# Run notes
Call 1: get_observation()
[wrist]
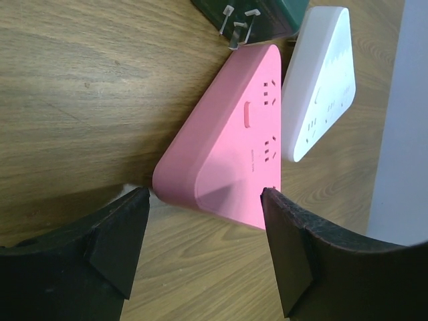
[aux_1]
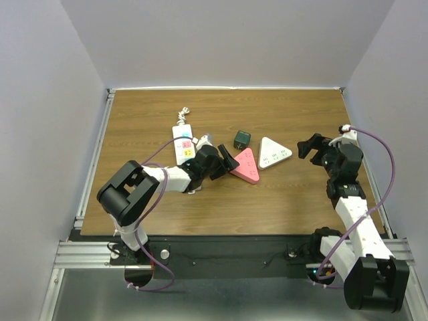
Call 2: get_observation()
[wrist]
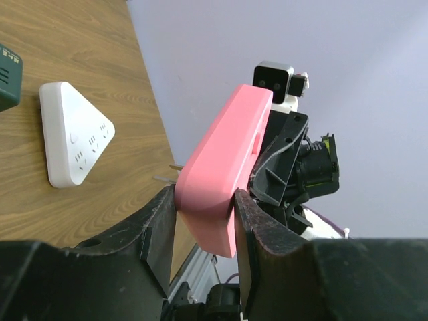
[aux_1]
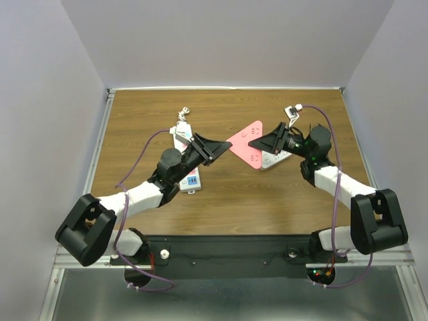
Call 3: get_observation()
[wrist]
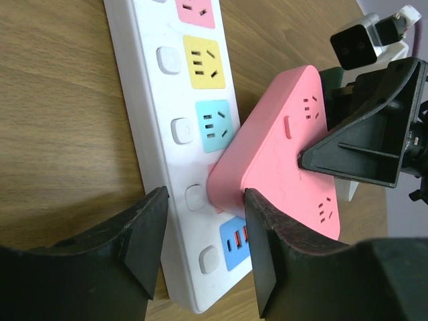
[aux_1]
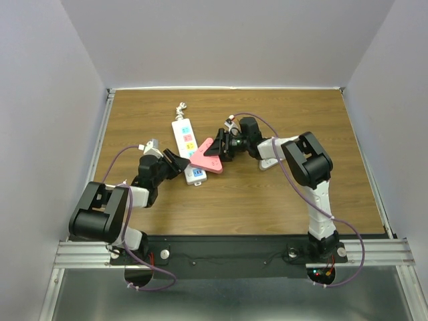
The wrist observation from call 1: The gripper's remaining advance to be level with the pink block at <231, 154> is 0.020 m.
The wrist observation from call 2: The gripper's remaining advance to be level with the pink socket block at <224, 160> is 0.011 m.
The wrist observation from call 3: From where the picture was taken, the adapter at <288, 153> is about 0.184 m away.
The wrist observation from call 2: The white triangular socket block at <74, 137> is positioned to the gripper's left.
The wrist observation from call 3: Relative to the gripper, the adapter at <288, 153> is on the right.
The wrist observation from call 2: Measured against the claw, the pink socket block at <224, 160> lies right.
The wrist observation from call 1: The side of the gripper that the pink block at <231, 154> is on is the right.
